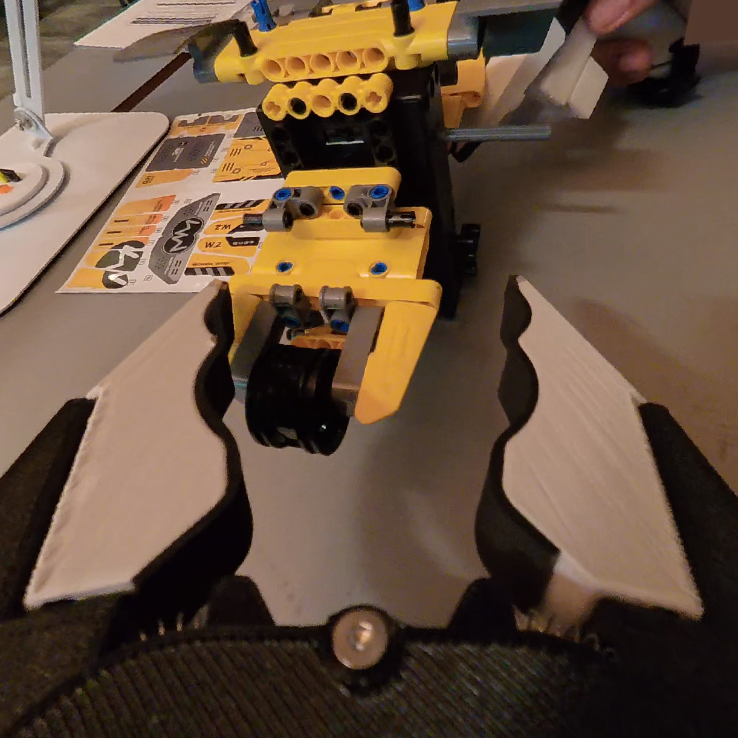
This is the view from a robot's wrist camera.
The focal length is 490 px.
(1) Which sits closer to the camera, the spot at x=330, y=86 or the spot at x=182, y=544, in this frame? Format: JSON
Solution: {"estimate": "spot at x=182, y=544"}
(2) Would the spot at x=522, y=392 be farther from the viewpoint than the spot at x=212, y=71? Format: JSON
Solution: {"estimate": false}
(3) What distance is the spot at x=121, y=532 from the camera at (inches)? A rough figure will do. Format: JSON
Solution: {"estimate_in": 3}
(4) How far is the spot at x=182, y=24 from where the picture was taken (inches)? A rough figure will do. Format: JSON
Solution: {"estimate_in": 19}
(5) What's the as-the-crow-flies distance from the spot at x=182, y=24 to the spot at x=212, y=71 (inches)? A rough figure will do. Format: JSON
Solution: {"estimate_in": 18}
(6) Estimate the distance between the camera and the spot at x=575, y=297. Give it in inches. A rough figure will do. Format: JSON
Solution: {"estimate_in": 9}
